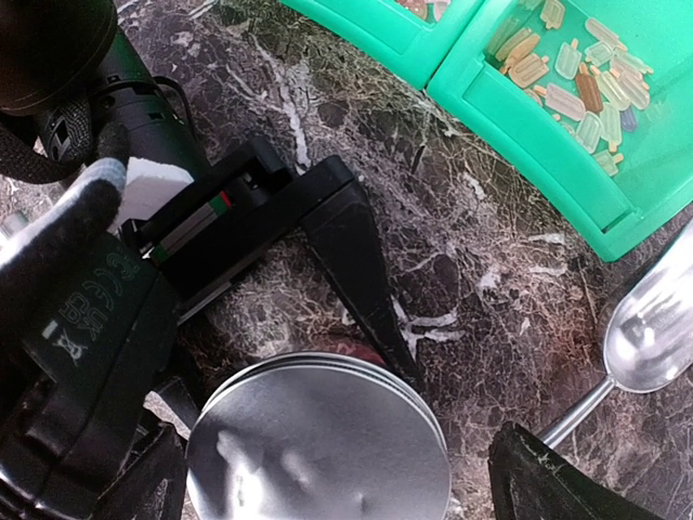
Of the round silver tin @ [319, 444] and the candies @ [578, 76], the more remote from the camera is the candies.
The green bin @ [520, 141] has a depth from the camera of 0.141 m.
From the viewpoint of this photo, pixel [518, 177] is 0.177 m away.
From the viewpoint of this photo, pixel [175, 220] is 0.101 m away.
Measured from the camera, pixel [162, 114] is 0.119 m away.
